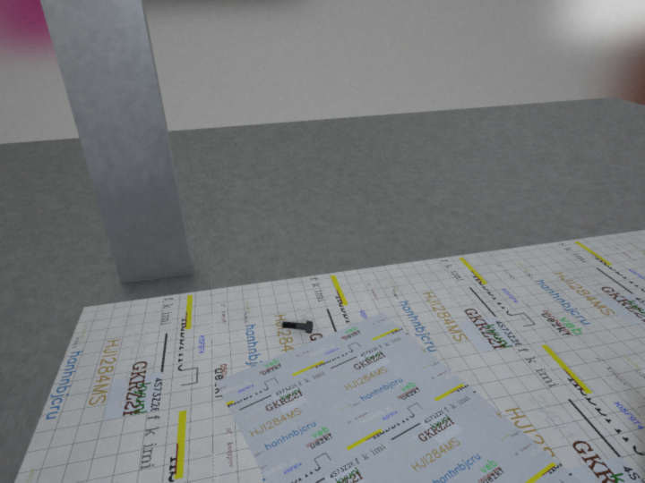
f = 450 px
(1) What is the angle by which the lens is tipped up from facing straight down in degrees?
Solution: 61 deg
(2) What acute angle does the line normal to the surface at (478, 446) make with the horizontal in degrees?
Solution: 90 deg
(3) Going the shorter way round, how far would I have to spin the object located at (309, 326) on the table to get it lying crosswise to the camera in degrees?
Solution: 10 deg
